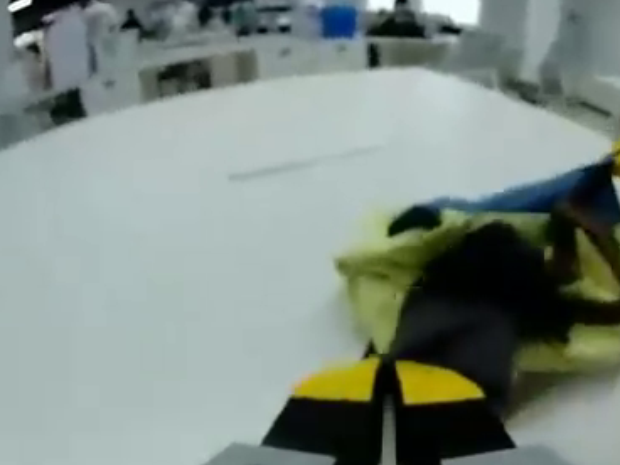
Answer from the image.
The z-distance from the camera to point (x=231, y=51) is 204 cm.
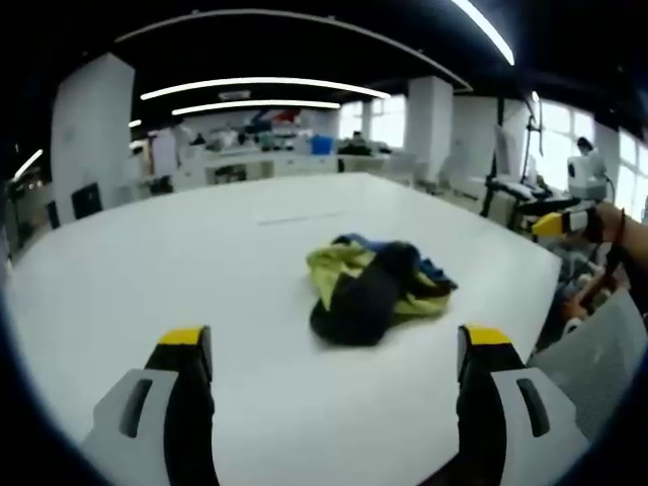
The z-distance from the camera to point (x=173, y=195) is 82 cm.
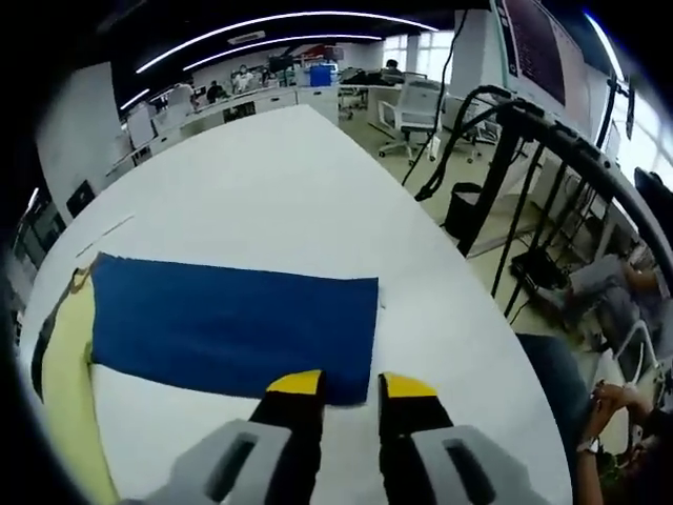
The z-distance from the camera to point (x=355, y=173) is 30 cm.
